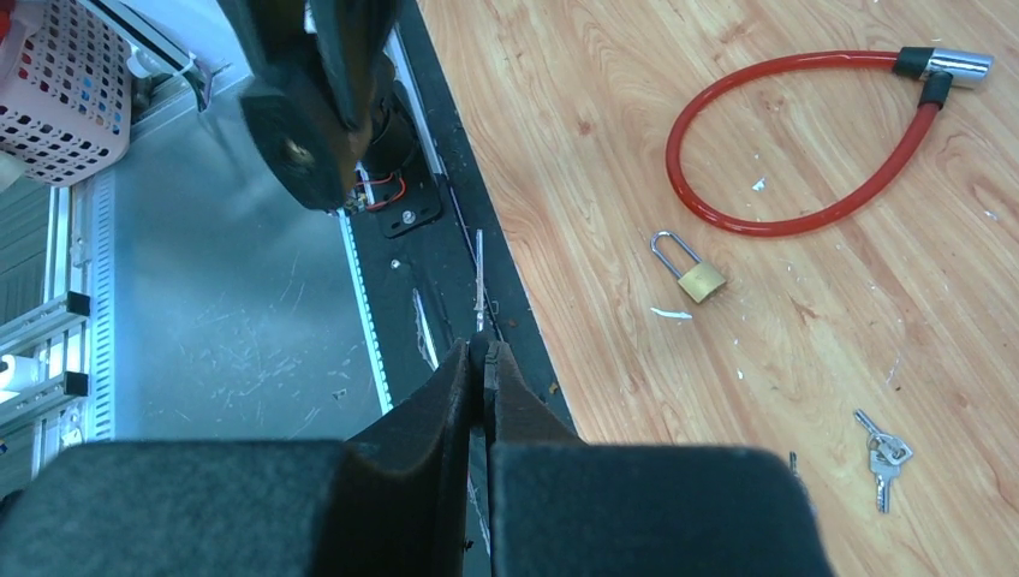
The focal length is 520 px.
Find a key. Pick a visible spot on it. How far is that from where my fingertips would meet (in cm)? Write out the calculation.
Where the fingertips would meet: pixel (484, 353), depth: about 14.9 cm
Key: pixel (886, 471), depth: about 35.3 cm
Forward = object depth - fingertip depth = 35.3 - 14.9 = 20.4 cm
Right of the fingertips: about 26.9 cm
Down from the fingertips: about 10.9 cm
Distance = sqrt(forward^2 + right^2 + down^2) = sqrt(20.4^2 + 26.9^2 + 10.9^2) = 35.5 cm
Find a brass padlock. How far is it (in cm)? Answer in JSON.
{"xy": [702, 281], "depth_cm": 42.2}
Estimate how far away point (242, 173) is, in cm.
65.6
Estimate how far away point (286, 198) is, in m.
0.617
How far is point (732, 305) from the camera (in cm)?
42.1
